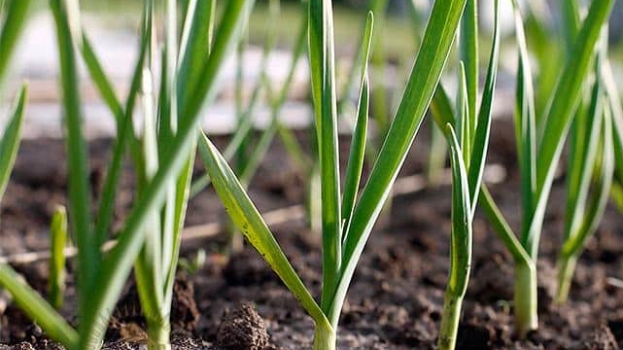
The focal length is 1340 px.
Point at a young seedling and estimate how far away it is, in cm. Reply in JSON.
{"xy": [548, 138], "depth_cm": 65.5}
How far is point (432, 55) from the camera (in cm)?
55.8
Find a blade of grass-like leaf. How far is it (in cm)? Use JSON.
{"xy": [571, 87], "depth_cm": 65.3}
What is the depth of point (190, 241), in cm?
82.8
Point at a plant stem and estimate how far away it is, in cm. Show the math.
Pixel: (525, 297)
Edge pixels: (524, 336), (525, 262)
Size in pixels = √((525 - 524)² + (336 - 262)²) = 74 px
Actual size ≈ 3.7 cm
Distance = focal length × actual size / size in pixels = 1340 × 3.7 / 74 = 67.0 cm
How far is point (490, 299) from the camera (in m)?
0.737
